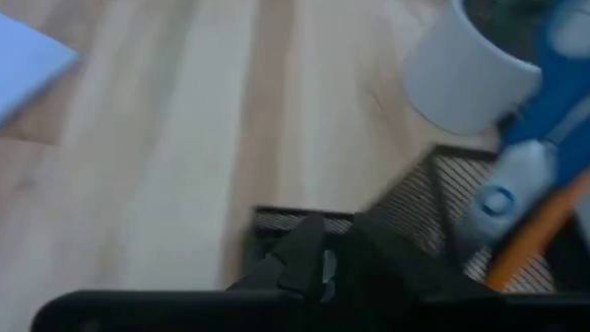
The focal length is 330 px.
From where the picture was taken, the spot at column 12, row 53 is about 19.2 centimeters away.
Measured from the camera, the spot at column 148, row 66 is 22.0 centimeters away.
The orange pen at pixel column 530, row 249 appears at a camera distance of 11.0 centimeters.
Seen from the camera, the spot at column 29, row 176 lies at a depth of 16.7 centimeters.
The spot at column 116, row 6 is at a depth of 23.8 centimeters.
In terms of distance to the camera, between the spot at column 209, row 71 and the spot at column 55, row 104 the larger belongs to the spot at column 209, row 71.
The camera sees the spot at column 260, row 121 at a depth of 22.2 centimeters.
